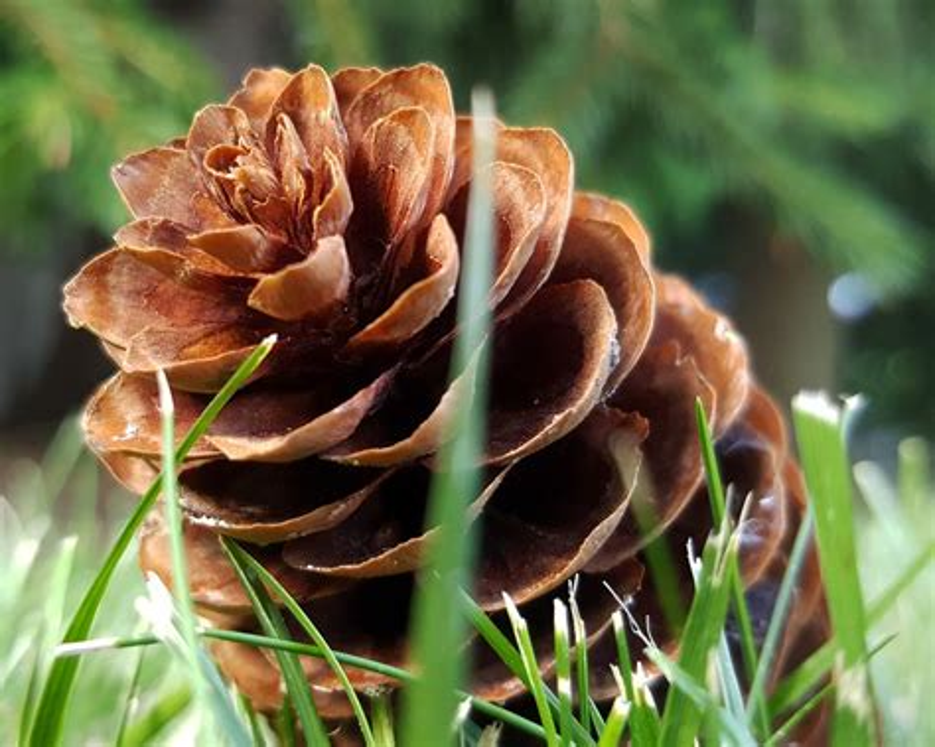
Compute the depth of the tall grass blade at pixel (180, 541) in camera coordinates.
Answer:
Seen from the camera, the tall grass blade at pixel (180, 541) lies at a depth of 0.115 m.
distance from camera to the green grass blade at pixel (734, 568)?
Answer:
The camera depth at the green grass blade at pixel (734, 568) is 0.122 m.
